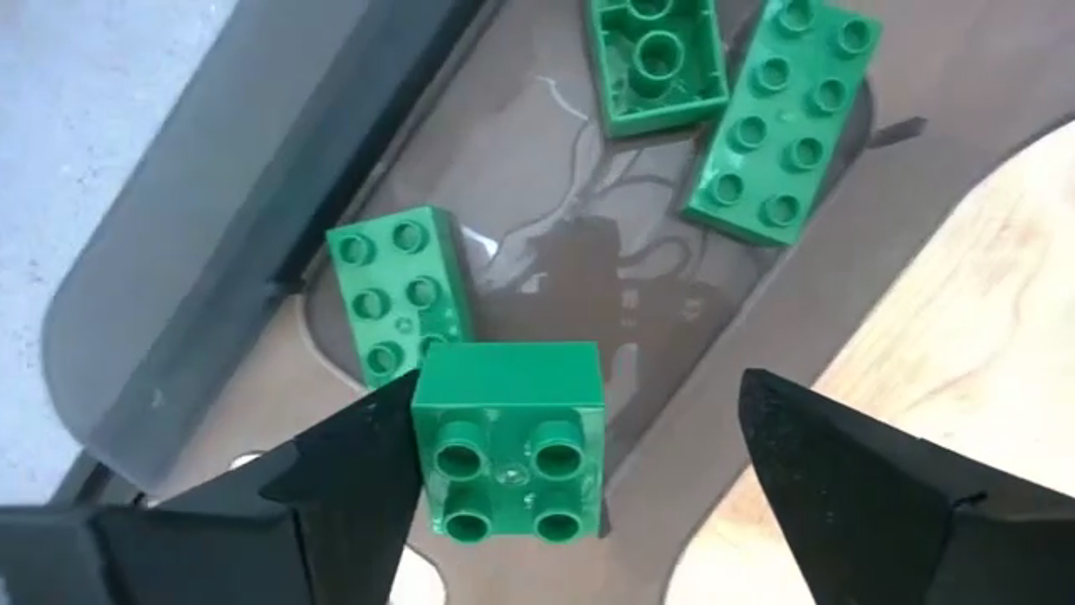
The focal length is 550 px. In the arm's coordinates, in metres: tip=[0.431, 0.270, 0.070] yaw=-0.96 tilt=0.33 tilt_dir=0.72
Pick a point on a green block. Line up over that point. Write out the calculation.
Green block: at (509, 462)
Spot straight below the gripper: (592, 402)
Error right in the picture ≈ -0.015 m
Error up in the picture ≈ -0.007 m
Picture right, in the arm's axes = (cos(yaw), sin(yaw)) = (cos(-0.96), sin(-0.96)) = (0.574, -0.819)
Picture up, in the arm's axes = (-sin(yaw), cos(yaw)) = (0.819, 0.574)
Move = error right * picture right + error up * picture up = -0.015 * (0.574, -0.819) + (-0.007) * (0.819, 0.574) = (-0.014, 0.008) m
Target = tip + move = (0.431, 0.270) + (-0.014, 0.008) = (0.417, 0.278) m
Length of the move = sqrt((-0.014)^2 + 0.008^2) = 0.016 m
Already lined up (within 0.02 m)? 0.016 < 0.02, so yes
